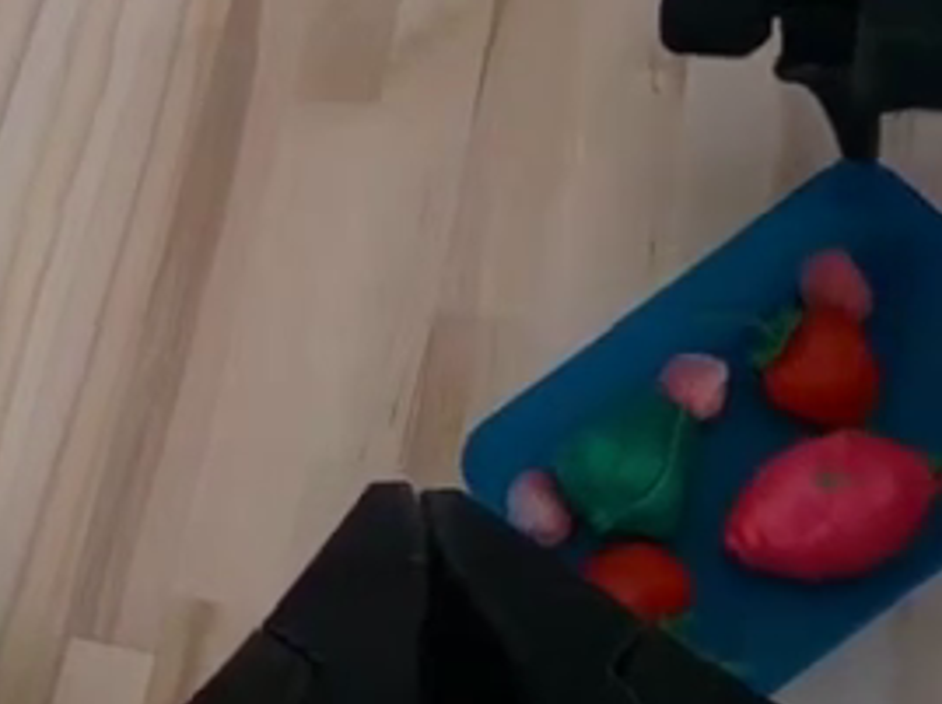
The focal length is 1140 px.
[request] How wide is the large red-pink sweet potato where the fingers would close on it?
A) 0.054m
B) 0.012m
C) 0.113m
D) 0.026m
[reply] A
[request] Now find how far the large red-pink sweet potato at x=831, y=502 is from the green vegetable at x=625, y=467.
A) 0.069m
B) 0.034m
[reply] A
